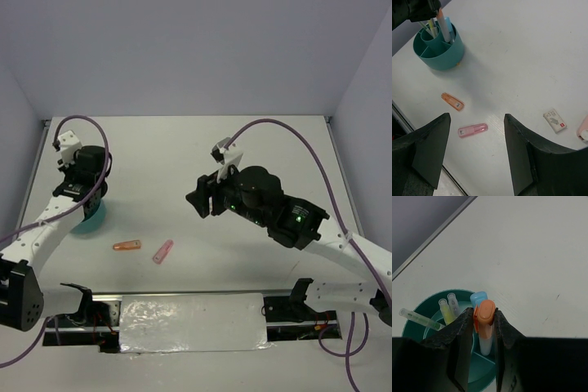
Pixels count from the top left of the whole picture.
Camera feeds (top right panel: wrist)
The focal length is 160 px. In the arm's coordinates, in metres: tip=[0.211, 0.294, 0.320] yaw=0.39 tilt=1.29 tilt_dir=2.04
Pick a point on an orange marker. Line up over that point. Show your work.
Orange marker: pixel (452, 102)
Going straight down, the gripper lands at: (509, 149)
Error right in the image ~ -0.163 m
Error up in the image ~ 0.137 m
Image right, in the arm's axes = (cos(yaw), sin(yaw)) = (cos(0.39), sin(0.39)) = (0.925, 0.380)
Image up, in the arm's axes = (-sin(yaw), cos(yaw)) = (-0.380, 0.925)
Move = error right * image right + error up * image up = -0.163 * (0.925, 0.380) + 0.137 * (-0.380, 0.925) = (-0.203, 0.065) m
Goal = tip + move = (0.211, 0.294) + (-0.203, 0.065) = (0.008, 0.359) m
Length of the move = sqrt((-0.203)**2 + 0.065**2) = 0.213 m
Lined up to begin with (within 0.02 m)? 0.213 >= 0.02, so no
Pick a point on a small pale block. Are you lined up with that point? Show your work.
Small pale block: pixel (554, 120)
Going straight down, the gripper lands at: (509, 149)
Error right in the image ~ 0.119 m
Error up in the image ~ 0.067 m
Image right, in the arm's axes = (cos(yaw), sin(yaw)) = (cos(0.39), sin(0.39)) = (0.925, 0.380)
Image up, in the arm's axes = (-sin(yaw), cos(yaw)) = (-0.380, 0.925)
Move = error right * image right + error up * image up = 0.119 * (0.925, 0.380) + 0.067 * (-0.380, 0.925) = (0.085, 0.107) m
Goal = tip + move = (0.211, 0.294) + (0.085, 0.107) = (0.296, 0.401) m
Length of the move = sqrt(0.085**2 + 0.107**2) = 0.137 m
Lined up (within 0.02 m)? 0.137 >= 0.02, so no
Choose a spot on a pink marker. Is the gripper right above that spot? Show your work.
Pink marker: pixel (473, 130)
Going straight down, the gripper lands at: (509, 149)
Error right in the image ~ -0.097 m
Error up in the image ~ 0.052 m
Image right, in the arm's axes = (cos(yaw), sin(yaw)) = (cos(0.39), sin(0.39)) = (0.925, 0.380)
Image up, in the arm's axes = (-sin(yaw), cos(yaw)) = (-0.380, 0.925)
Move = error right * image right + error up * image up = -0.097 * (0.925, 0.380) + 0.052 * (-0.380, 0.925) = (-0.109, 0.011) m
Goal = tip + move = (0.211, 0.294) + (-0.109, 0.011) = (0.102, 0.305) m
Length of the move = sqrt((-0.109)**2 + 0.011**2) = 0.110 m
Lined up (within 0.02 m)? 0.110 >= 0.02, so no
